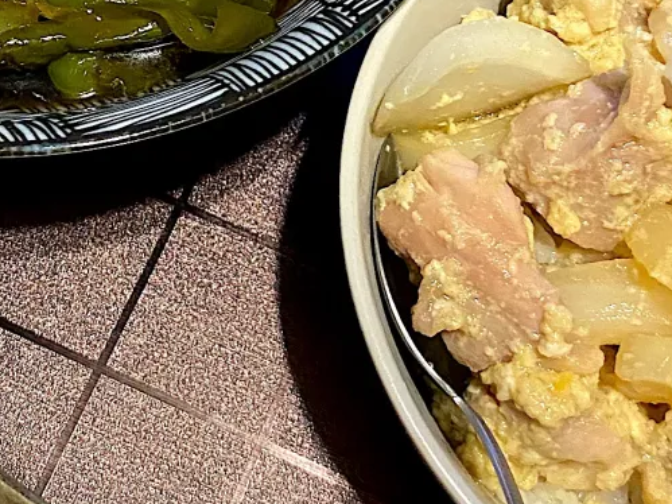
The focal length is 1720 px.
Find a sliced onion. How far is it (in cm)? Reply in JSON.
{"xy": [476, 74], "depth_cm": 32.4}
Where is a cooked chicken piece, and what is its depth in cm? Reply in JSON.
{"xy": [467, 258], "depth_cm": 31.1}
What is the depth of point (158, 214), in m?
0.360
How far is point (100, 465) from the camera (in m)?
0.341
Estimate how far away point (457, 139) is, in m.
0.329
